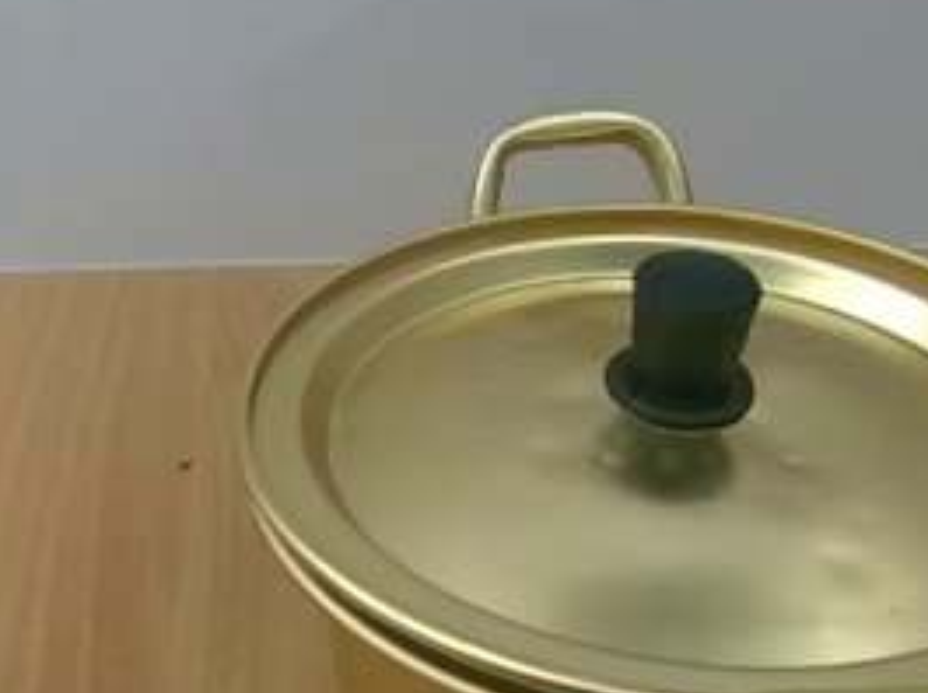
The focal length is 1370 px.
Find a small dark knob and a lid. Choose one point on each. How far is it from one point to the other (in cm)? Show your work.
Small dark knob: at (677, 379), depth ≈ 25.0 cm
Lid: at (614, 467), depth ≈ 24.4 cm
Difference in the image plane ≈ 2.1 cm
Depth difference = 25.0 - 24.4 = 0.6 cm
Total distance = sqrt(difference in the image plane^2 + depth difference^2) = sqrt(2.1^2 + 0.6^2) = 2.2 cm
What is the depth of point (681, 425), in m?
0.249
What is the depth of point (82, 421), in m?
0.399
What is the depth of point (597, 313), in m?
0.296
